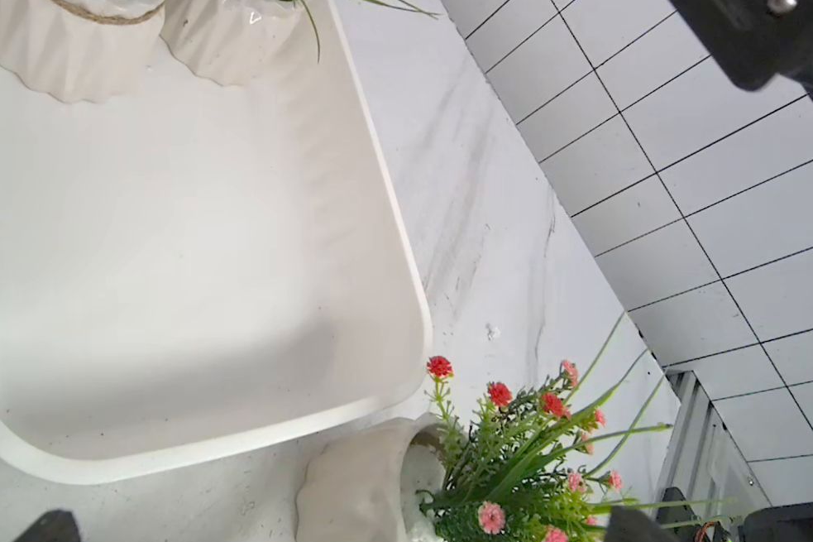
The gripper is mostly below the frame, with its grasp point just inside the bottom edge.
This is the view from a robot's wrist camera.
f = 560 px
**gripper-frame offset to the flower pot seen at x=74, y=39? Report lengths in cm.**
left: 13.3 centimeters; up: 3.4 centimeters; forward: 24.0 centimeters

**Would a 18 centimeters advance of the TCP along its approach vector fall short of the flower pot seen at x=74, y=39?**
yes

